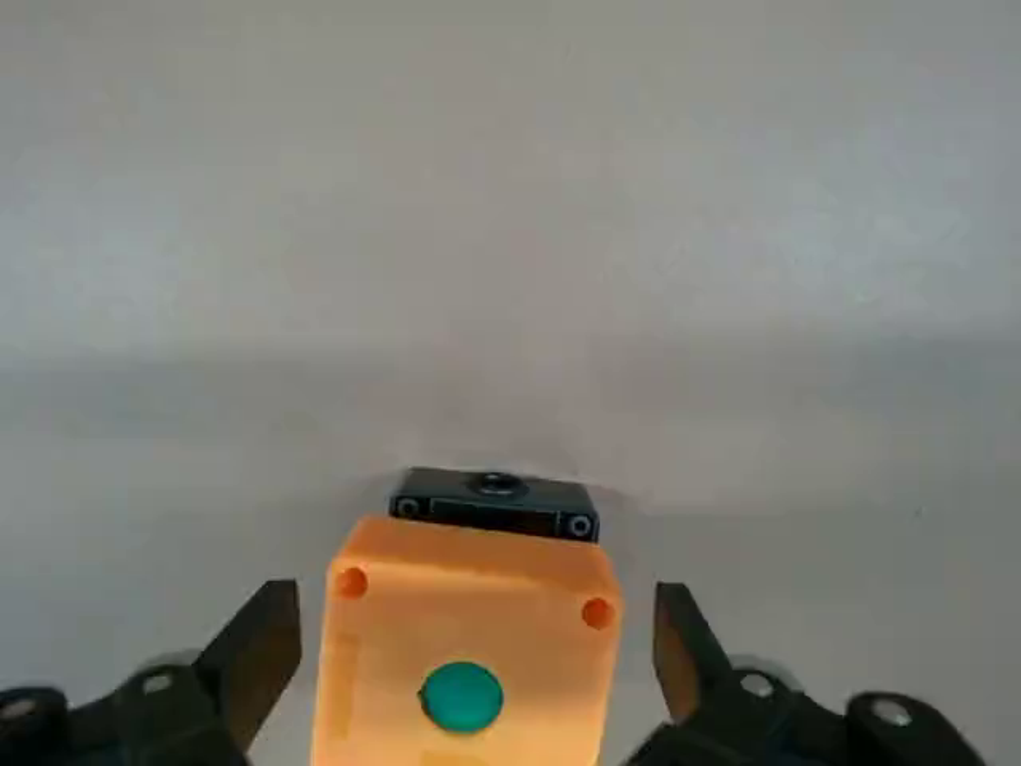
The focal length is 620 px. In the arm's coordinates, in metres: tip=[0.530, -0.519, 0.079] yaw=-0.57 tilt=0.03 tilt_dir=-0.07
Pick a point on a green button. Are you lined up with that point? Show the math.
Green button: at (465, 699)
Going straight down, the gripper lands at: (480, 592)
Error right in the image ~ -0.004 m
Error up in the image ~ -0.027 m
Image right, in the arm's axes = (cos(yaw), sin(yaw)) = (cos(-0.57), sin(-0.57)) = (0.842, -0.540)
Image up, in the arm's axes = (-sin(yaw), cos(yaw)) = (0.540, 0.842)
Move = error right * image right + error up * image up = -0.004 * (0.842, -0.540) + (-0.027) * (0.540, 0.842) = (-0.018, -0.021) m
Target = tip + move = (0.530, -0.519) + (-0.018, -0.021) = (0.512, -0.540) m
Length of the move = sqrt((-0.018)**2 + (-0.021)**2) = 0.028 m
Lined up (within 0.02 m)? 0.028 >= 0.02, so no
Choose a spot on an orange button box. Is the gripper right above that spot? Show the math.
Orange button box: at (471, 640)
Going straight down, the gripper lands at: (480, 592)
Error right in the image ~ -0.002 m
Error up in the image ~ -0.012 m
Image right, in the arm's axes = (cos(yaw), sin(yaw)) = (cos(-0.57), sin(-0.57)) = (0.842, -0.540)
Image up, in the arm's axes = (-sin(yaw), cos(yaw)) = (0.540, 0.842)
Move = error right * image right + error up * image up = -0.002 * (0.842, -0.540) + (-0.012) * (0.540, 0.842) = (-0.008, -0.009) m
Target = tip + move = (0.530, -0.519) + (-0.008, -0.009) = (0.522, -0.528) m
Length of the move = sqrt((-0.008)**2 + (-0.009)**2) = 0.012 m
Lined up (within 0.02 m)? 0.012 < 0.02, so yes
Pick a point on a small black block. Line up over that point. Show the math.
Small black block: at (493, 503)
Going straight down, the gripper lands at: (480, 592)
Error right in the image ~ 0.003 m
Error up in the image ~ 0.009 m
Image right, in the arm's axes = (cos(yaw), sin(yaw)) = (cos(-0.57), sin(-0.57)) = (0.842, -0.540)
Image up, in the arm's axes = (-sin(yaw), cos(yaw)) = (0.540, 0.842)
Move = error right * image right + error up * image up = 0.003 * (0.842, -0.540) + 0.009 * (0.540, 0.842) = (0.007, 0.006) m
Target = tip + move = (0.530, -0.519) + (0.007, 0.006) = (0.537, -0.513) m
Length of the move = sqrt(0.007**2 + 0.006**2) = 0.009 m
Already lined up (within 0.02 m)? 0.009 < 0.02, so yes
